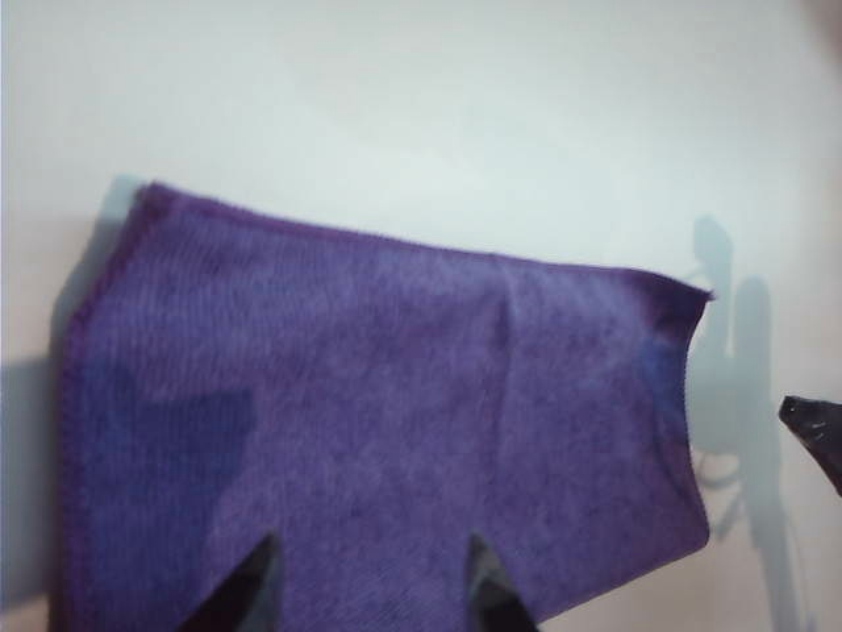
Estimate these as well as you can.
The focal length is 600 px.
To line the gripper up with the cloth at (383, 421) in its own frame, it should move 0.3 inches left and 1.9 inches down.
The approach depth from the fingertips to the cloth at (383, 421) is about 3.6 inches.
